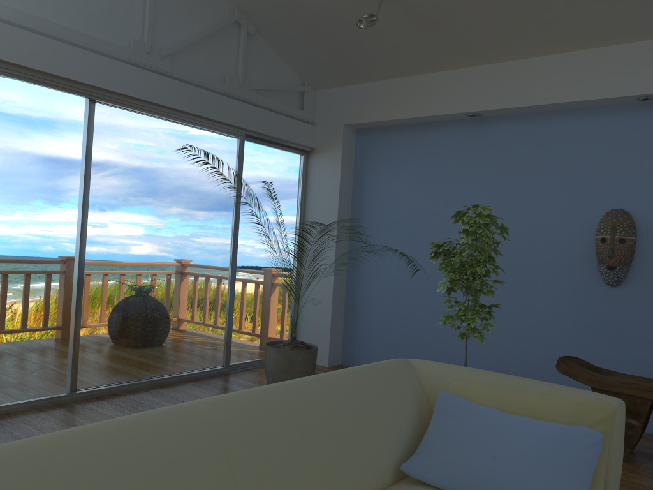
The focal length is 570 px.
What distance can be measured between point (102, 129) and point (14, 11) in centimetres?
81

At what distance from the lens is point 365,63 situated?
4.73 m

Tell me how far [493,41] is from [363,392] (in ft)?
10.2

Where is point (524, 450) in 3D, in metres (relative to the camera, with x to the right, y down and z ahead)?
(0.60, 0.62, 1.70)

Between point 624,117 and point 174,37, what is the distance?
3.23 meters

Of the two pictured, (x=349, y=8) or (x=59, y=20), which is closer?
(x=59, y=20)

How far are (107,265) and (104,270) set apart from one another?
0.11ft

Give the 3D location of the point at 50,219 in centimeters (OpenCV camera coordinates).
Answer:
(-168, -15, 344)

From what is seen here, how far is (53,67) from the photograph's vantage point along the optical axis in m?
3.34

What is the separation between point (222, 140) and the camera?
177 inches

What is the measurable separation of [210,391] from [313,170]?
2.28 meters

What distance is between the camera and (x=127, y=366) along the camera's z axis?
12.8 feet

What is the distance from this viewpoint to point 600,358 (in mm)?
3927

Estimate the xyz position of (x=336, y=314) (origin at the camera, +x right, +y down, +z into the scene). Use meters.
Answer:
(0.09, 0.63, 5.18)

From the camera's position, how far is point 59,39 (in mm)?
3408

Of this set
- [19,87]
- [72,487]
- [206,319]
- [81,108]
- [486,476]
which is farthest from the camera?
[206,319]

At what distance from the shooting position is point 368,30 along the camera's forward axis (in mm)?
4332

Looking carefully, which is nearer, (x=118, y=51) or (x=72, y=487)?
(x=72, y=487)

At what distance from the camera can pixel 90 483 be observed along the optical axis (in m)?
1.12

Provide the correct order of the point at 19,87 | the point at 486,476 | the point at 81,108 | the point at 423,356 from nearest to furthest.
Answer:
1. the point at 486,476
2. the point at 19,87
3. the point at 81,108
4. the point at 423,356

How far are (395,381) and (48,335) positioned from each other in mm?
2399

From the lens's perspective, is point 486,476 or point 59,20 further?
point 59,20

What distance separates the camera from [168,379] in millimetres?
4177
